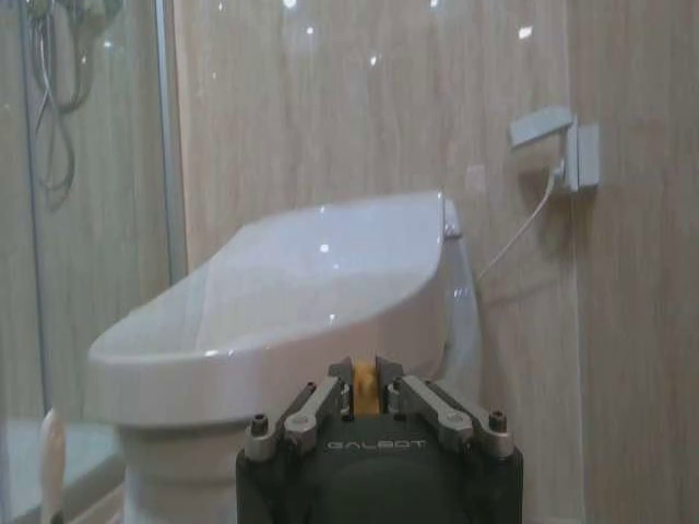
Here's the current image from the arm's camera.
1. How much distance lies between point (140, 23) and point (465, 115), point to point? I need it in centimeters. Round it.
My estimate is 90 cm.
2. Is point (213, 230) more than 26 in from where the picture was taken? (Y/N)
Y
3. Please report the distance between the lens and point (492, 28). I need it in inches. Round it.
Roughly 30 in from the viewpoint.
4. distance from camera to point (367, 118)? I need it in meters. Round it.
0.85 m.
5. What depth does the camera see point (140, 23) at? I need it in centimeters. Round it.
The camera is 97 cm from point (140, 23).
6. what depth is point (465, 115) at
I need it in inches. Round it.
31 in, roughly.
